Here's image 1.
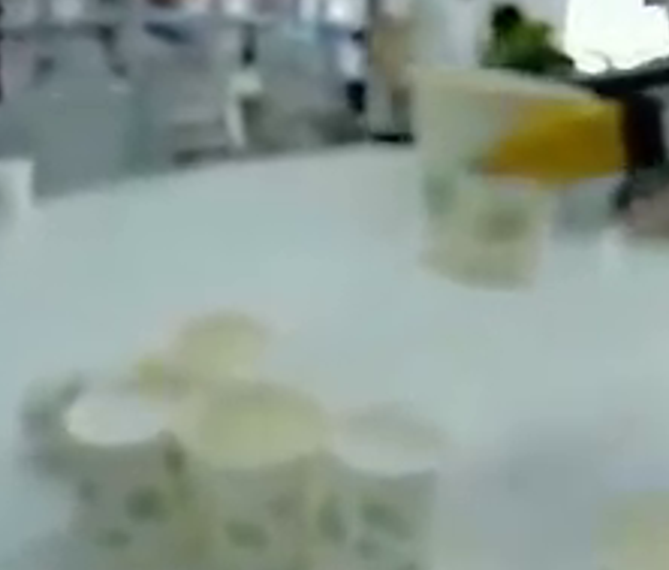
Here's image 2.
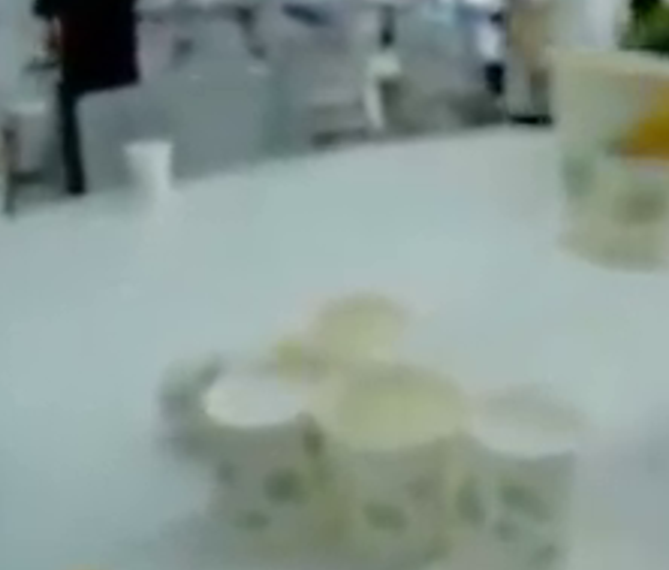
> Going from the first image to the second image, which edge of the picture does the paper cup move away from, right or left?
Left
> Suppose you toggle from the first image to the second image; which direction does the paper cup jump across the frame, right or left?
Right
